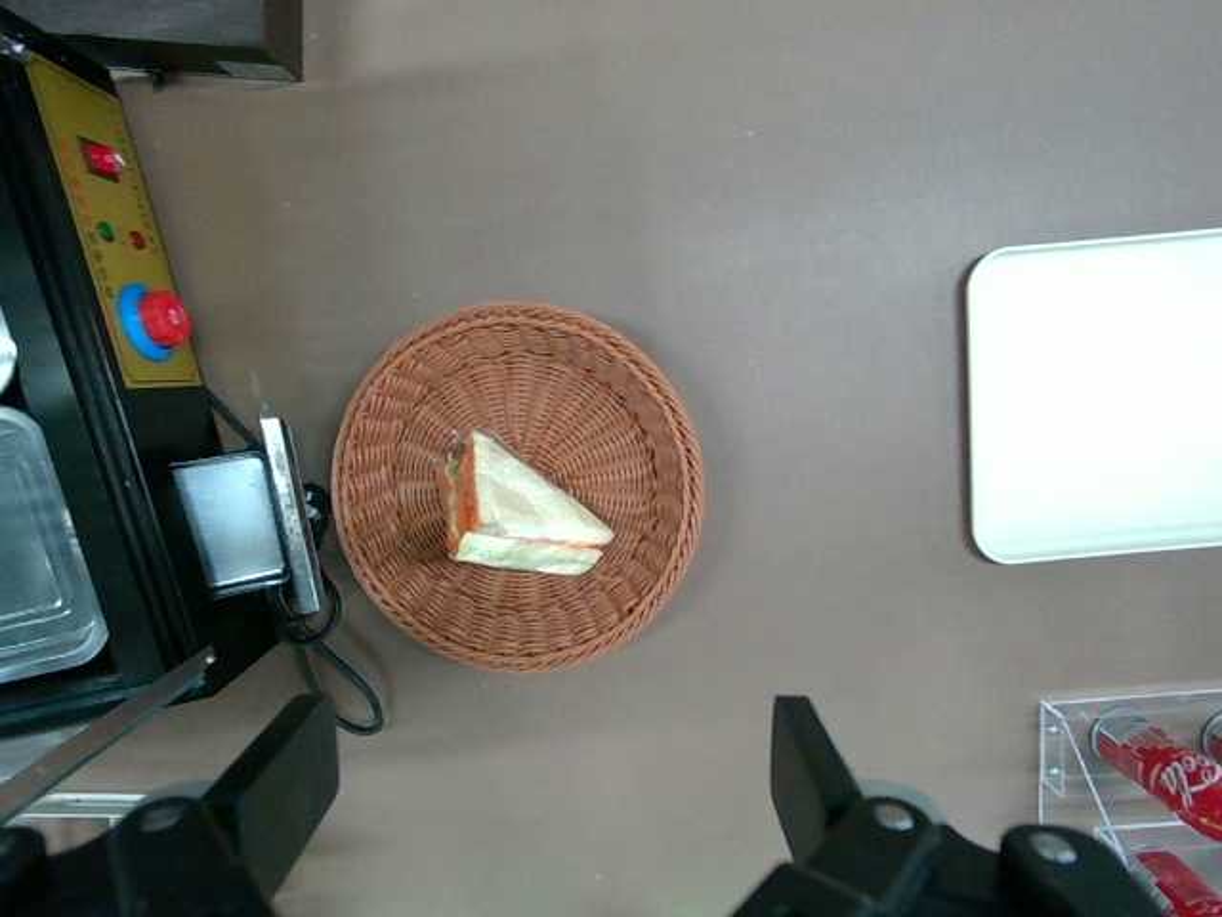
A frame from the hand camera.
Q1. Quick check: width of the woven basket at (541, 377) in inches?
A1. Probably around 11.4 inches.

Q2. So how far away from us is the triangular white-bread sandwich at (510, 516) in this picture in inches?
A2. Approximately 20.7 inches.

